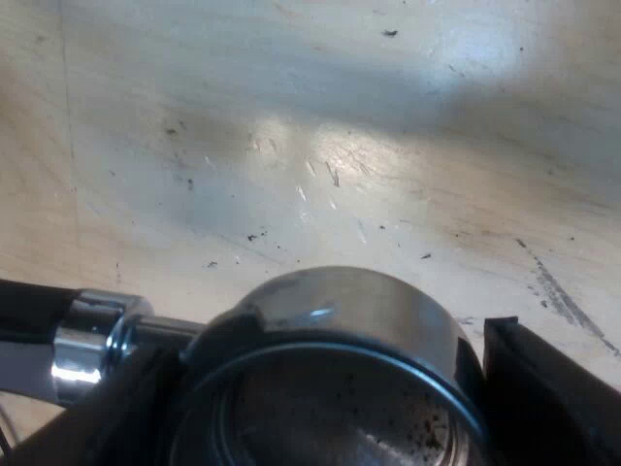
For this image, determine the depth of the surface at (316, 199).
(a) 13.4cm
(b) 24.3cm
(b) 24.3cm
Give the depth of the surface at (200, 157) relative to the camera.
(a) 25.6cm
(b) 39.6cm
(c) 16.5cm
(a) 25.6cm
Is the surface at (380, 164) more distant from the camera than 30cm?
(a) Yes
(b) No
(b) No
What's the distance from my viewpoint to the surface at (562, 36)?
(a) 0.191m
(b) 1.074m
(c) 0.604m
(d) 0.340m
(a) 0.191m
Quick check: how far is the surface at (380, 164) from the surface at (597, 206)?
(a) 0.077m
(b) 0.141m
(a) 0.077m
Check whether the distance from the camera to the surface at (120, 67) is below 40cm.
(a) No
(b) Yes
(b) Yes
